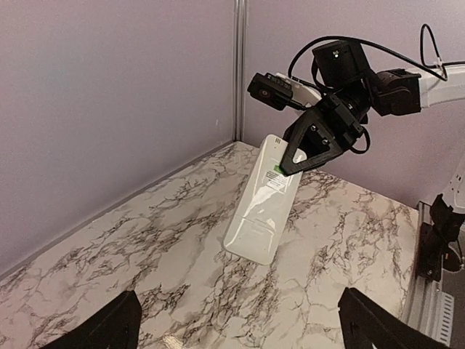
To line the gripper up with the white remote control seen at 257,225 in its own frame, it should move 1.9 centimeters to the right and 5.2 centimeters down.
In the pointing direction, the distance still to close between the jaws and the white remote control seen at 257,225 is 13.8 centimeters.
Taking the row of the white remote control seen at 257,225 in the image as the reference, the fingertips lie below it.
